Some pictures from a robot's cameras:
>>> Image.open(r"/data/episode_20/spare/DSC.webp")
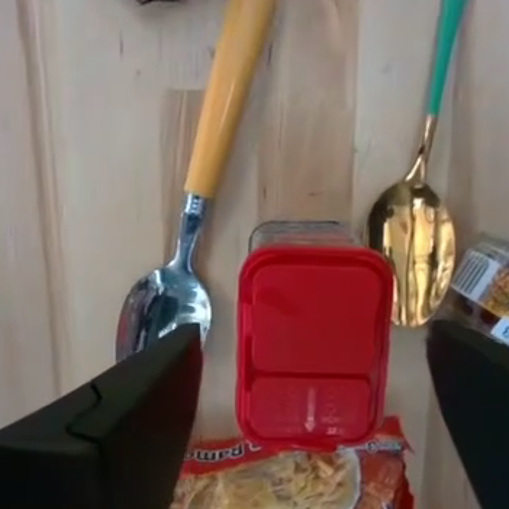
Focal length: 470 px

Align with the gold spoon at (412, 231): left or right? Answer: right
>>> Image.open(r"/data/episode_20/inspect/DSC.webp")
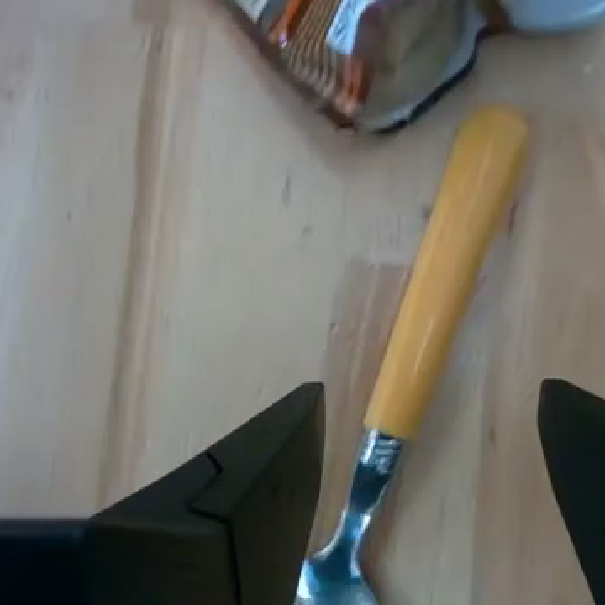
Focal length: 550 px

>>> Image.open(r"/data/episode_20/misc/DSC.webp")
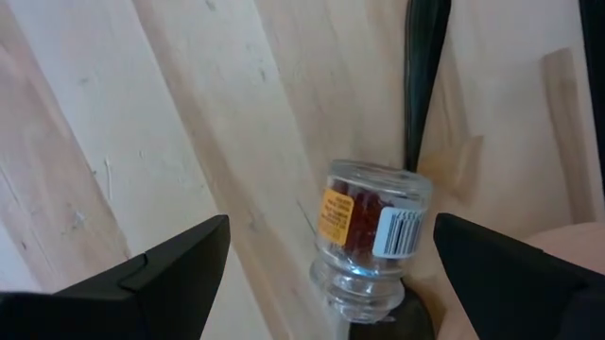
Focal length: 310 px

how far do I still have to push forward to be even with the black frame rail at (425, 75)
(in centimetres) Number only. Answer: 4.7
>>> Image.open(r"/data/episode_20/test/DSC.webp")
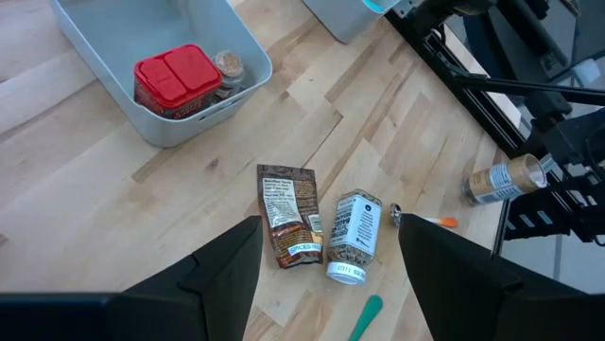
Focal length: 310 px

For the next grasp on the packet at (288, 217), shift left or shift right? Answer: left
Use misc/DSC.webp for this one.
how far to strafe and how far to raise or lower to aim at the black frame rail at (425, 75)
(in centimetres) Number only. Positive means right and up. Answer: (4.4, 5.0)
